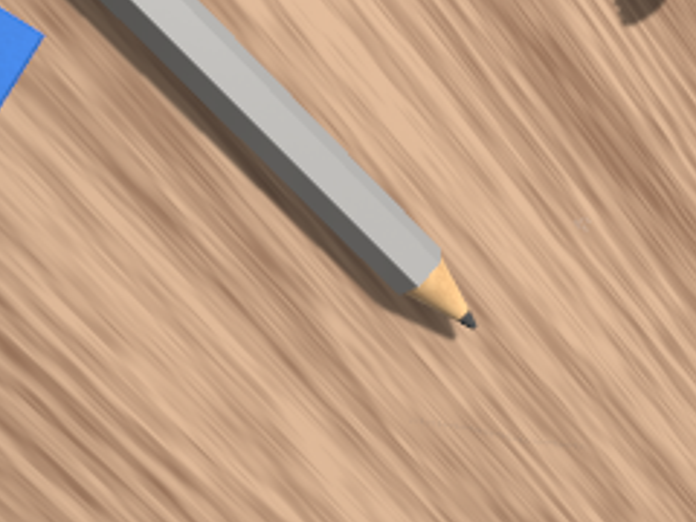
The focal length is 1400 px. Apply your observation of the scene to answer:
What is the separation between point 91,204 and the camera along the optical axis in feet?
0.736

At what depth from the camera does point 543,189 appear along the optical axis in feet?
0.809

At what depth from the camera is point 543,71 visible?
0.244 meters

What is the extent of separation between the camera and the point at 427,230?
0.791 ft

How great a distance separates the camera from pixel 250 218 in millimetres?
232

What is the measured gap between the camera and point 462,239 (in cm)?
24.3

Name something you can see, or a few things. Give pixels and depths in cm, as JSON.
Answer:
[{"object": "pencil", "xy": [189, 42], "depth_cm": 21.6}]

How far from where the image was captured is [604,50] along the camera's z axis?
0.247 meters

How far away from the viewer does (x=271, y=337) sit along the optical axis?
235 mm
